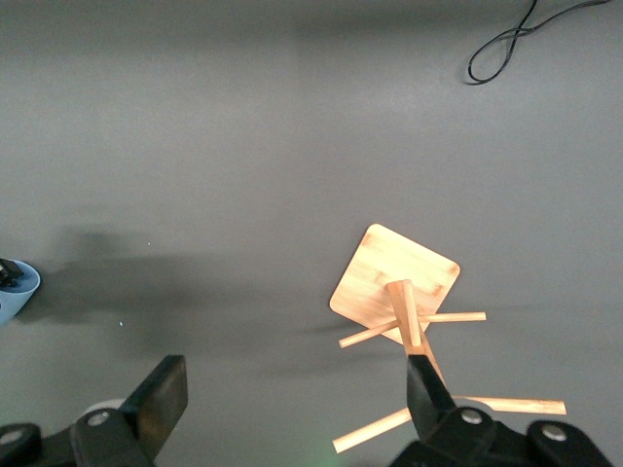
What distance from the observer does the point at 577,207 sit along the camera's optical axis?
57.2 cm

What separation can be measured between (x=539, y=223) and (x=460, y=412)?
569 mm

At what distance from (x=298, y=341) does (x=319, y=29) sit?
19.59 inches

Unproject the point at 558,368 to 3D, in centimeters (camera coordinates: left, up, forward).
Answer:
(-40.7, -22.3, 62.2)

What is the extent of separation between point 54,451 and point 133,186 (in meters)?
0.586

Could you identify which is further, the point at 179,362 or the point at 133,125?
the point at 133,125

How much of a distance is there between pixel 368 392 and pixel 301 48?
576mm

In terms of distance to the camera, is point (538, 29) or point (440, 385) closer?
point (440, 385)

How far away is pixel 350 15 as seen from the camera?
54.8cm

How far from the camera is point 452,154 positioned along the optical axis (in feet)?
1.879

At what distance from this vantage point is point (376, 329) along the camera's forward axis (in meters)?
0.507

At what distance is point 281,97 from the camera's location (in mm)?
577

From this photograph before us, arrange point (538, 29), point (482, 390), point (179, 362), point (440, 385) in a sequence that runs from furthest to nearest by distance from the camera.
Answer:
point (482, 390) > point (538, 29) > point (179, 362) > point (440, 385)

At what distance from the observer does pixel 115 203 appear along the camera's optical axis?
629 mm

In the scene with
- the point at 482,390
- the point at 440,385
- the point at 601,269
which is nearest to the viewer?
the point at 440,385

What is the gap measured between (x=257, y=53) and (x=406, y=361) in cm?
55.2

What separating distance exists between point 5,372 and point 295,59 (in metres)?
0.777

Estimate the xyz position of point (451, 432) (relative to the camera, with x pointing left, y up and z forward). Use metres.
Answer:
(-0.036, -0.052, 0.098)

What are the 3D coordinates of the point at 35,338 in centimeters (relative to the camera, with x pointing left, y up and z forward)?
(51.5, -19.1, 68.9)

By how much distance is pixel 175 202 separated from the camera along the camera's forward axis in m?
0.621

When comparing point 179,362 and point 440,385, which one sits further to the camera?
point 179,362

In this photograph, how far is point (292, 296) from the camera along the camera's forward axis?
0.635 meters

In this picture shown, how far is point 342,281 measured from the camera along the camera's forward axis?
61.4 cm
